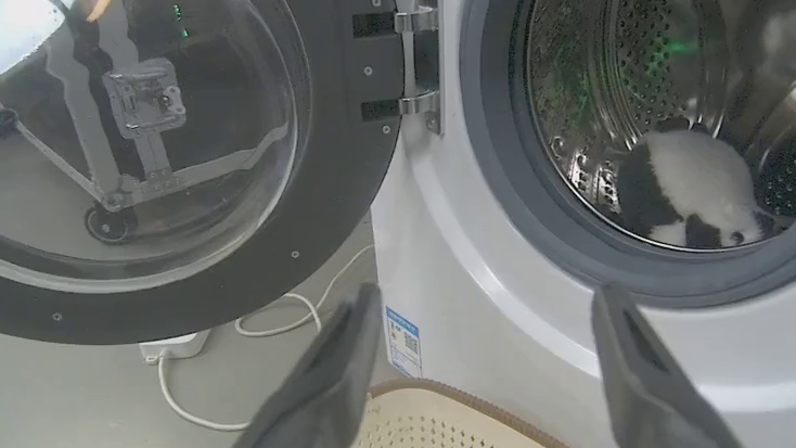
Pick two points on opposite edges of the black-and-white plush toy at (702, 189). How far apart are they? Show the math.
Real size ~ 14.9 cm
Opposite edges: (617, 189), (753, 189)
Apparent size = 753 - 617 = 136 px
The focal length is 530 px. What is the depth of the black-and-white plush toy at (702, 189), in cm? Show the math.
Distance = focal length * real size / apparent size = 530 * 14.9 / 136 = 58.1 cm
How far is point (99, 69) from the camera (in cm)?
35.6
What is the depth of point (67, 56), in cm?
34.7
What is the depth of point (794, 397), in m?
0.368
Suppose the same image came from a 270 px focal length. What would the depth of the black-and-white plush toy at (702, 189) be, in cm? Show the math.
Distance = focal length * real size / apparent size = 270 * 14.9 / 136 = 29.6 cm
